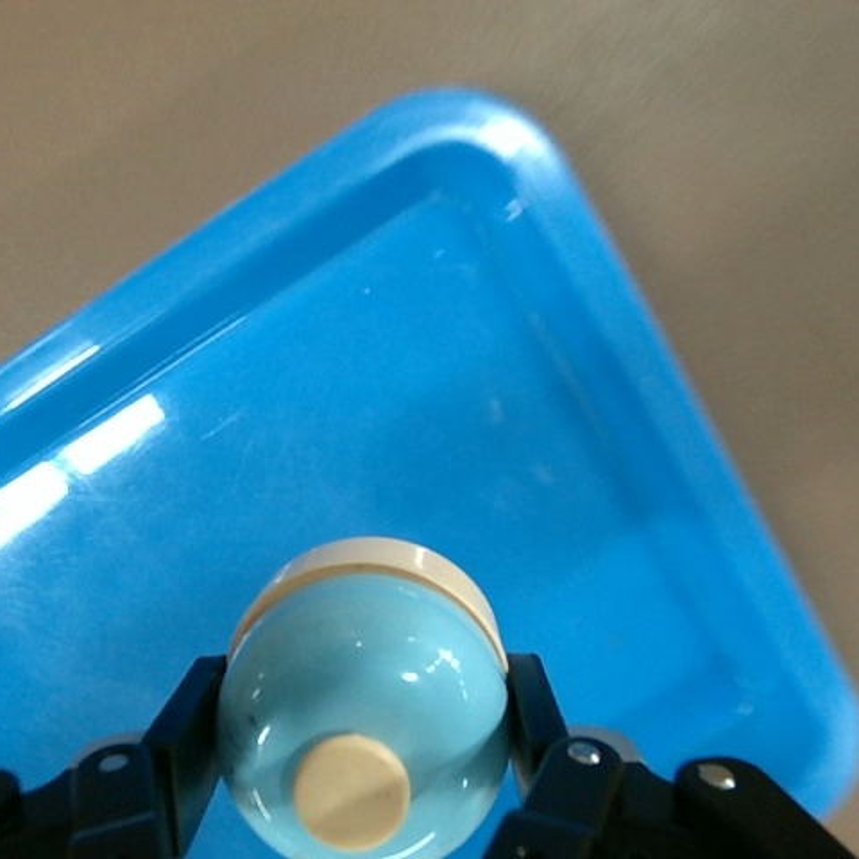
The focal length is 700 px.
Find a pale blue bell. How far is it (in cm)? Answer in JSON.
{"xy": [365, 688], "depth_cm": 11.7}
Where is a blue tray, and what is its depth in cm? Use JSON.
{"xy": [675, 539], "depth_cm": 23.0}
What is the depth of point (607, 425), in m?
0.23
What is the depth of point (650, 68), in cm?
21.1
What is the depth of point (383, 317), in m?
0.22
